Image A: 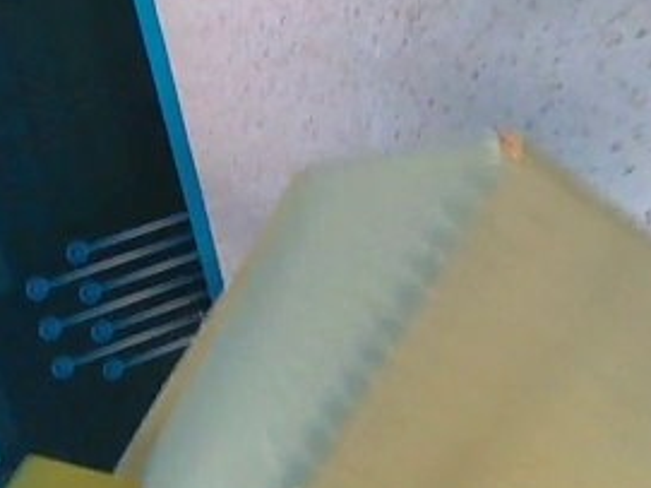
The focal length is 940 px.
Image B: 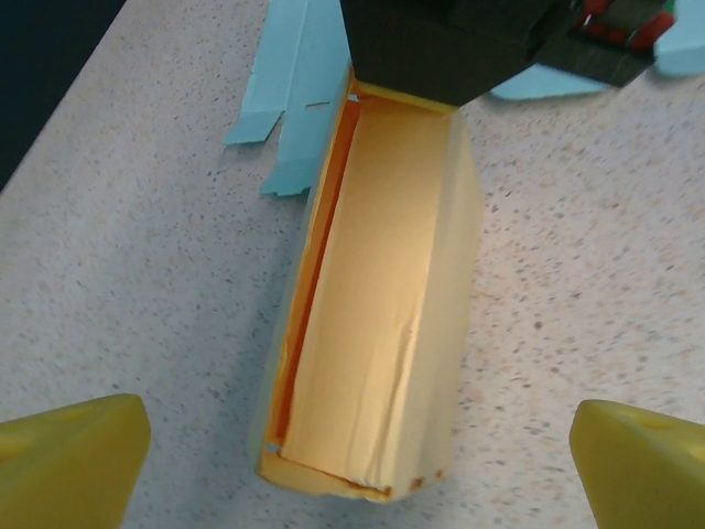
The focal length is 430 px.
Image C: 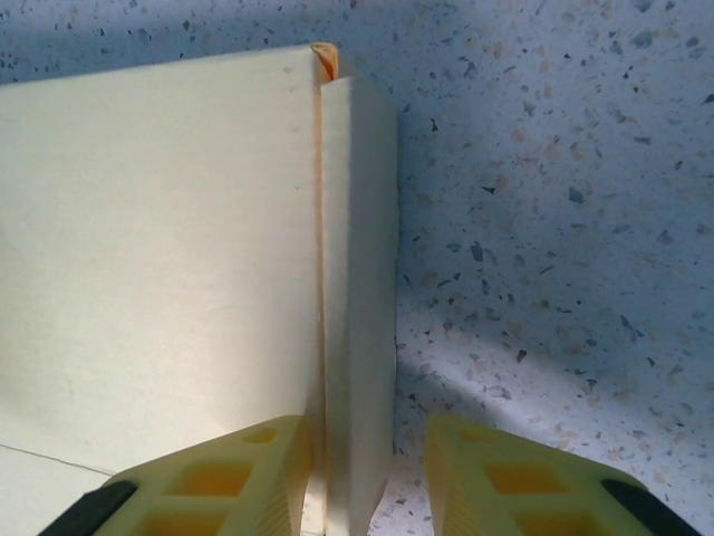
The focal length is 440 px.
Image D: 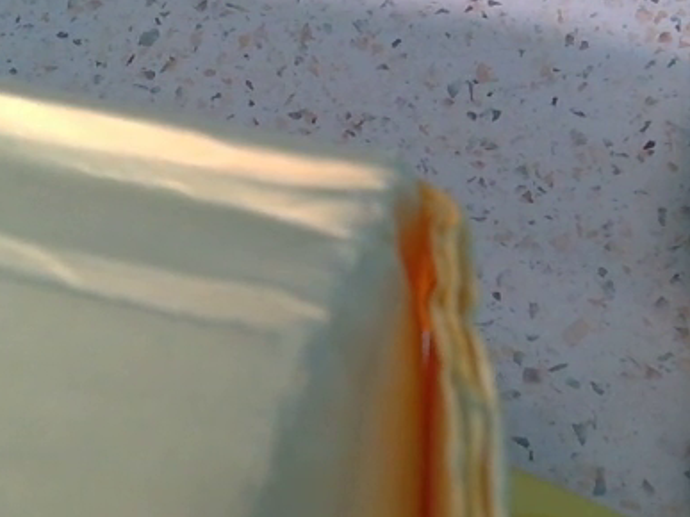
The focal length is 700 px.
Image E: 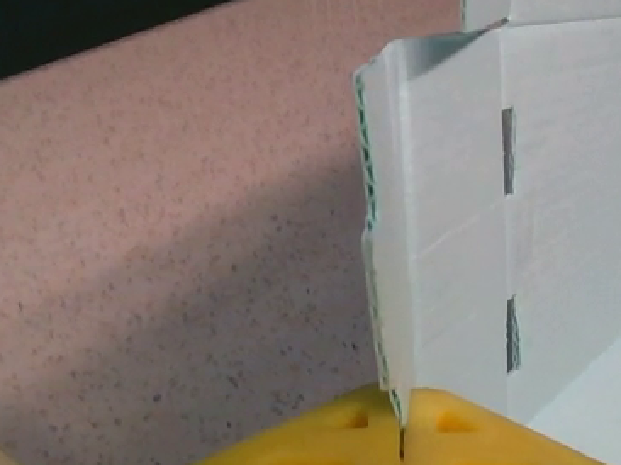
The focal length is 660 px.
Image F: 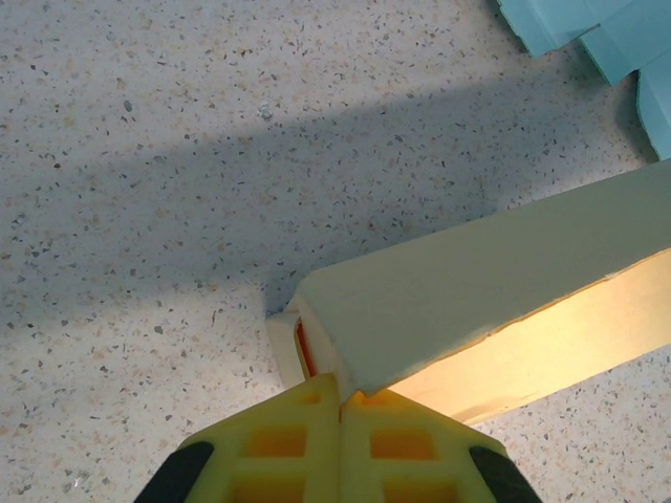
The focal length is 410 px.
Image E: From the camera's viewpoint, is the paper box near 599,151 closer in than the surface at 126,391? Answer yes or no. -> Yes
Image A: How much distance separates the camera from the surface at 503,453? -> About 10.1 cm
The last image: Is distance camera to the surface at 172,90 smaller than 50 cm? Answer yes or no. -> Yes
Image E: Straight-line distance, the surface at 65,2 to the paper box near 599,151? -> About 42.1 cm
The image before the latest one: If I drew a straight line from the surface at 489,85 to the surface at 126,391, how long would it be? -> About 19.6 cm
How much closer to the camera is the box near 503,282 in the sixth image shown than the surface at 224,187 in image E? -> 25.8 cm
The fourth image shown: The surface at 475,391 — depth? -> About 11.6 cm
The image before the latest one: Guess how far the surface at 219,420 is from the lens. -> About 25.2 cm
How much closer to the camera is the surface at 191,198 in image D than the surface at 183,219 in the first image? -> 65.2 cm
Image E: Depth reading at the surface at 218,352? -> About 27.7 cm
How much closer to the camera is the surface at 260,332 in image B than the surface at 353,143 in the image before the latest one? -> 11.4 cm
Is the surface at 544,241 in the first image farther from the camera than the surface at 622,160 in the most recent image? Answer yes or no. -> No
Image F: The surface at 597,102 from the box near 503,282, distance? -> About 22.7 cm
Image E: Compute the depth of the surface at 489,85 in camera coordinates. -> About 12.6 cm
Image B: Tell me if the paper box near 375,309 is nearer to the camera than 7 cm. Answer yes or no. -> No
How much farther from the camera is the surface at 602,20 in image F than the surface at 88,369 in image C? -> 14.7 cm
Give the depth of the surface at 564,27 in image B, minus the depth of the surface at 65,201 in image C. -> -2.9 cm
